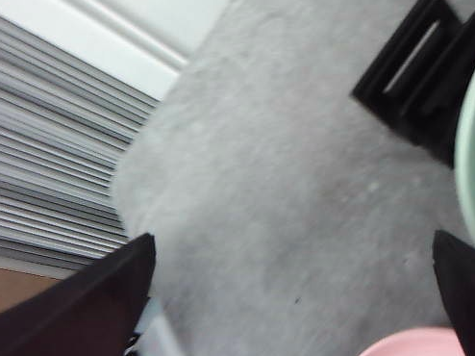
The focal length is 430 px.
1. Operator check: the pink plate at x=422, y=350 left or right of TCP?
right
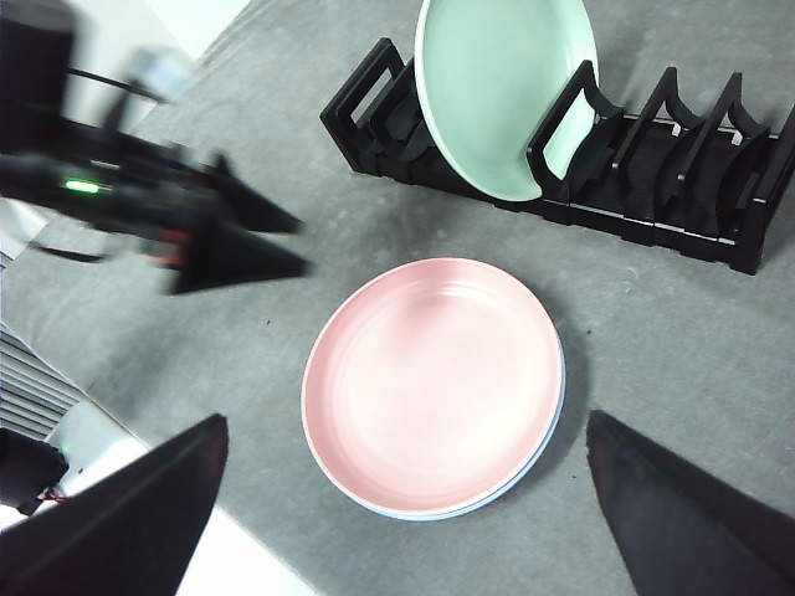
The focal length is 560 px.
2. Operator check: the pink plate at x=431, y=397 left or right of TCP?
right
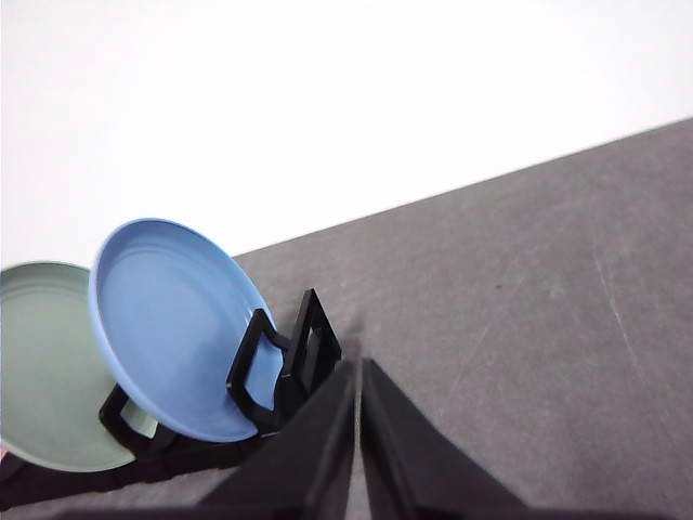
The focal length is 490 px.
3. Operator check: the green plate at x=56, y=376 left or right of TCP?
left
